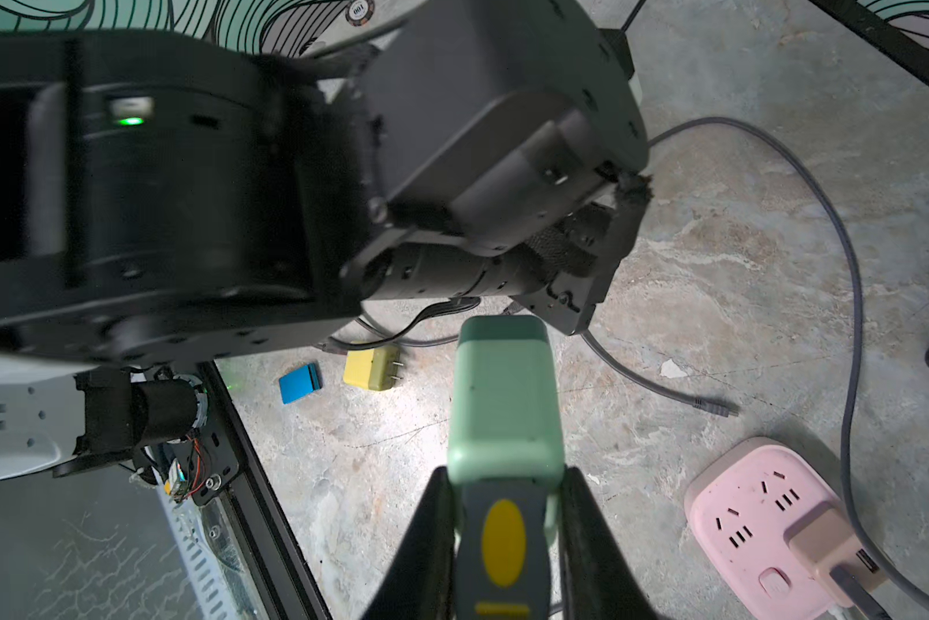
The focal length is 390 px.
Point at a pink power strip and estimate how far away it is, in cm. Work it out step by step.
Location: (761, 493)
Endpoints: (720, 573), (832, 491)
Span in pixels = √((832 - 720)² + (573 - 491)²) = 139 px
Actual span ≈ 9.6 cm
Depth = focal length × actual span / span in pixels = 390 × 9.6 / 139 = 26.9 cm
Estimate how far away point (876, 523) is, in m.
0.290
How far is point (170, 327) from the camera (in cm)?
8.3
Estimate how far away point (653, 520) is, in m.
0.324
